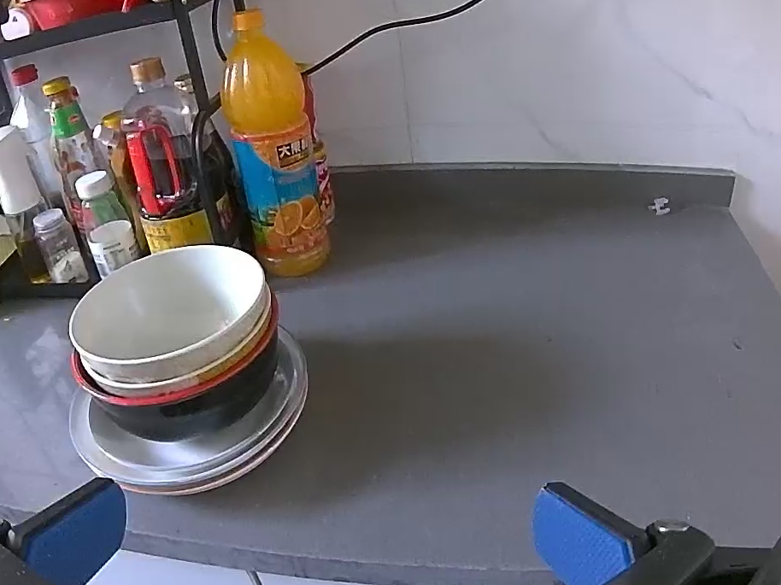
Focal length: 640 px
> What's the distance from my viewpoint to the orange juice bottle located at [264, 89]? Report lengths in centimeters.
58.0 cm.
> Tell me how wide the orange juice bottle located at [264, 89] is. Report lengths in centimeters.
8.2 cm.
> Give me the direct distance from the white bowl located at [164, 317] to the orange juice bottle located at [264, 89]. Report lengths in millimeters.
239 mm.
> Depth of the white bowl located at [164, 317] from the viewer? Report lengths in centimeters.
53.5 cm.
